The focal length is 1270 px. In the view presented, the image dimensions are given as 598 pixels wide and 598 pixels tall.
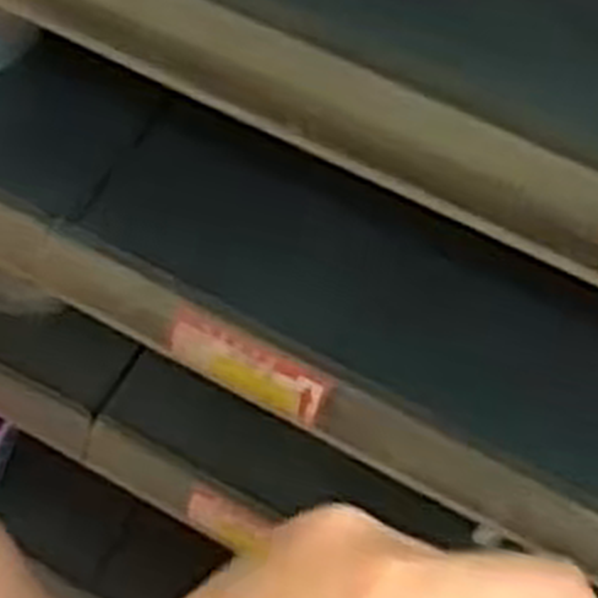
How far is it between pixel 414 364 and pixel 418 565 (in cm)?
48.8

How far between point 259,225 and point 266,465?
0.835 ft

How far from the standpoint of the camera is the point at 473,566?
0.971 feet

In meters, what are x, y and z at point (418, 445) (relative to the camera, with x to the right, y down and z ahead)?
(0.063, 0.077, 0.699)

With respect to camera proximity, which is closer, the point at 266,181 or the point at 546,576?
the point at 546,576

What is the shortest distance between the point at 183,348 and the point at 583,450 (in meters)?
0.247

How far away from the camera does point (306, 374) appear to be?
70.4 centimetres

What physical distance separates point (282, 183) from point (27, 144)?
6.91 inches

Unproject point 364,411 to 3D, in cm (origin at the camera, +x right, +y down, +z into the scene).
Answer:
(3.4, 6.0, 70.4)

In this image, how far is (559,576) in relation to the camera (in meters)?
0.300

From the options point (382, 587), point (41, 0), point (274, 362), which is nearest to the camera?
point (382, 587)

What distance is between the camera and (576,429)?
2.555 feet

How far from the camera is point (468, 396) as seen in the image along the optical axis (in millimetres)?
781

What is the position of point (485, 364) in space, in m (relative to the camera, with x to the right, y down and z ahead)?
(0.110, 0.037, 0.776)

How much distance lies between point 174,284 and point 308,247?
0.090 meters

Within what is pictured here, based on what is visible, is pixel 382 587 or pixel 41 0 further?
pixel 41 0

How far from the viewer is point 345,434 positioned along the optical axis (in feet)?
2.320

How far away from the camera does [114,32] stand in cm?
51.3

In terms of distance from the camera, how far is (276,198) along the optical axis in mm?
760

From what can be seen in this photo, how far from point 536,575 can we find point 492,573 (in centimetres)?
1.0

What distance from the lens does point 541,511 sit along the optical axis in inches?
26.56

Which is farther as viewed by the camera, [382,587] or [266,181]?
[266,181]

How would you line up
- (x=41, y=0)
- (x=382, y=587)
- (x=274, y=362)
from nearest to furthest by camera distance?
(x=382, y=587), (x=41, y=0), (x=274, y=362)
